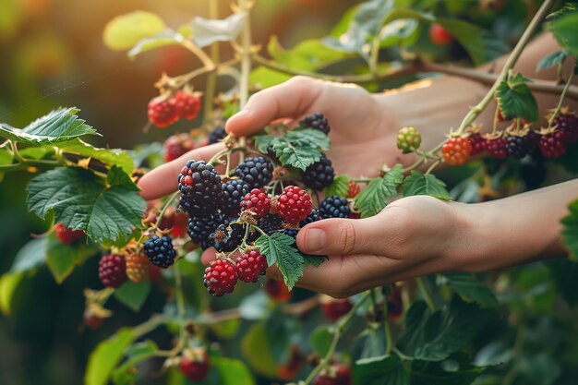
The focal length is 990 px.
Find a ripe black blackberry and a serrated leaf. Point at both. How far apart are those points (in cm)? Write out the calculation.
Ripe black blackberry: at (199, 188), depth ≈ 54.0 cm
Serrated leaf: at (88, 201), depth ≈ 58.8 cm
Difference in the image plane ≈ 7.1 cm
Depth difference = 58.8 − 54.0 = 4.8 cm
Distance = √(difference in the image plane² + depth difference²) = √(7.1² + 4.8²) = 8.6 cm
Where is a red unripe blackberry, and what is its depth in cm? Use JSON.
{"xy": [294, 205], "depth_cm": 53.6}
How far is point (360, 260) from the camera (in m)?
0.556
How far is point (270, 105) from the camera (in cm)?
60.6
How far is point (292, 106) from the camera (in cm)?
63.1
